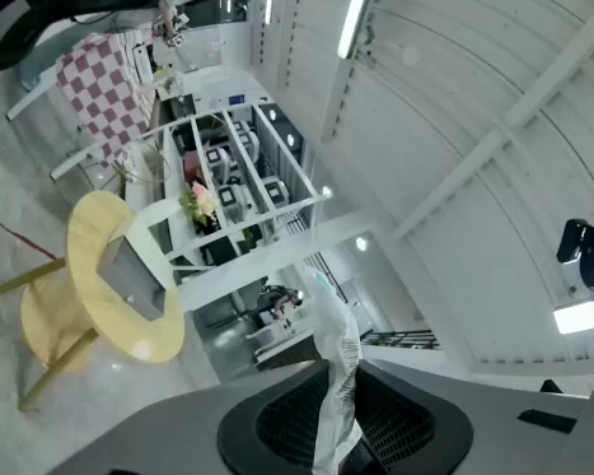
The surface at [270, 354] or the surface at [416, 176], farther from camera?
surface at [270, 354]
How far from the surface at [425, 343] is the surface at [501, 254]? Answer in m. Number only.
3.58
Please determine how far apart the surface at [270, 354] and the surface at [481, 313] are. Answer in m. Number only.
3.41
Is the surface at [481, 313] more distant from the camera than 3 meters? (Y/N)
N
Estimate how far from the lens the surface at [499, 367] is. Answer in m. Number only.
1.13
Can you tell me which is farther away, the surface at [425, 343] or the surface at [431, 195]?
surface at [425, 343]
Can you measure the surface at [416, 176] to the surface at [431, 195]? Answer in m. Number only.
0.39
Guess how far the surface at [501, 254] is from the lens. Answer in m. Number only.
1.11
